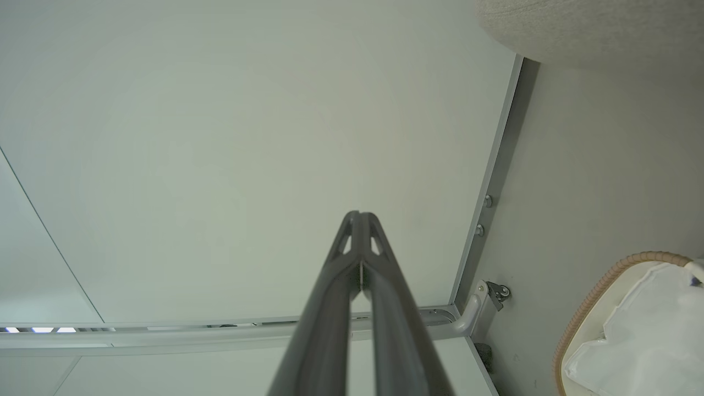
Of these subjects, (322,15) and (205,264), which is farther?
(205,264)

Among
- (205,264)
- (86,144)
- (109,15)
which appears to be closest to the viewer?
(109,15)

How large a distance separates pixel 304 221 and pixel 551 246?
0.588m

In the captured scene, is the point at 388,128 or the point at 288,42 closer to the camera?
the point at 288,42

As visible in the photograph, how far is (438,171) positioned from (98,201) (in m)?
0.852

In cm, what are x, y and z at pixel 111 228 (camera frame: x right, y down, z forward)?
(-62.4, 8.2, 67.9)

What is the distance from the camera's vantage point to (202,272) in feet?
2.552

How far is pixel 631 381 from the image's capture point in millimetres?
350

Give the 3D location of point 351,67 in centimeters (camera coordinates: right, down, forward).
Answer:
(-0.1, -27.3, 56.6)

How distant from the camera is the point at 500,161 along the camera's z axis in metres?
0.765

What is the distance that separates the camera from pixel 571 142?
0.534 metres

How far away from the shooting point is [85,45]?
1.618 ft

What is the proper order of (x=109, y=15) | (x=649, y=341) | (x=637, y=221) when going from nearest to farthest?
1. (x=649, y=341)
2. (x=637, y=221)
3. (x=109, y=15)

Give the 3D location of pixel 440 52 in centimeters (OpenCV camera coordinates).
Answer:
(18.7, -30.5, 56.3)

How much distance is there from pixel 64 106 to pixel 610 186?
1.074 metres

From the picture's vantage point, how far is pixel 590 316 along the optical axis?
0.355m

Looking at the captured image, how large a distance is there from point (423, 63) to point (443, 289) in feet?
2.284

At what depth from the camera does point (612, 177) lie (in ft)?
1.479

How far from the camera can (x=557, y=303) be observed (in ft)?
1.877

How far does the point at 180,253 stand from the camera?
739mm

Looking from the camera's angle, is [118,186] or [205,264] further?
[205,264]

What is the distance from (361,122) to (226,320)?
775mm

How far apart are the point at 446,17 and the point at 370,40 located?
0.524 ft
